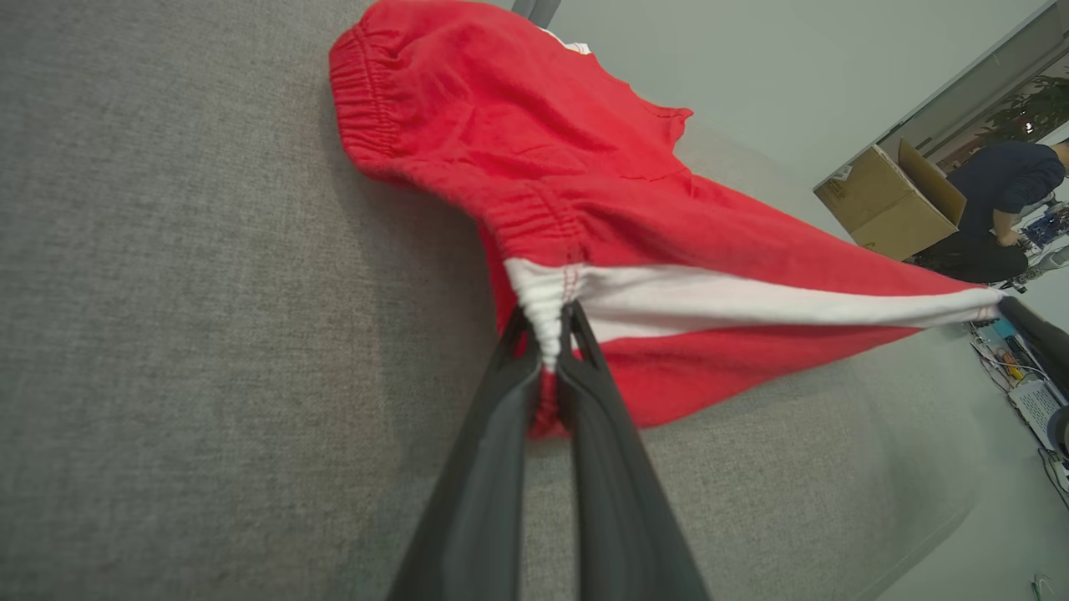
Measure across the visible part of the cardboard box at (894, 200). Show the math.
True size ≈ 27.1 cm
Edges: (858, 158), (931, 244)
Apparent size = √((931 - 858)² + (244 - 158)²) = 113 px
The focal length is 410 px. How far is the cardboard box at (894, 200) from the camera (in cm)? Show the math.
Distance from the camera = focal length × true size / apparent size = 410 × 27.1 / 113 = 98.3 cm
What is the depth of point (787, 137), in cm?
90.5
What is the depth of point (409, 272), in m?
0.142
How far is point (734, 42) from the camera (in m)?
0.713
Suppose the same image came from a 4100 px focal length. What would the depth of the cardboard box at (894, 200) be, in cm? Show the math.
Distance from the camera = focal length × true size / apparent size = 4100 × 27.1 / 113 = 983.3 cm
